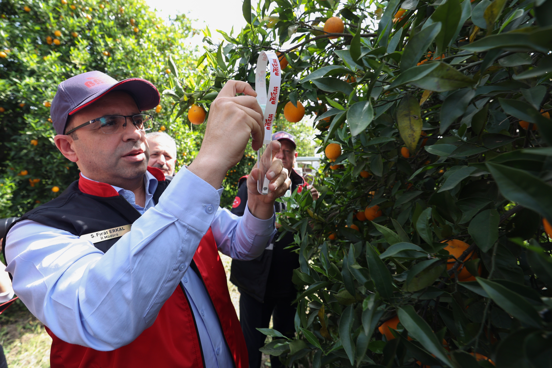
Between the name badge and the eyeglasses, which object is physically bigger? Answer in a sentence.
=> Measured along its longest side, the larger of the eyeglasses and the name badge is the eyeglasses.
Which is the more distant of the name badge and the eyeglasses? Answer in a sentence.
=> Between the name badge and the eyeglasses, the more distant from the lens is the eyeglasses.
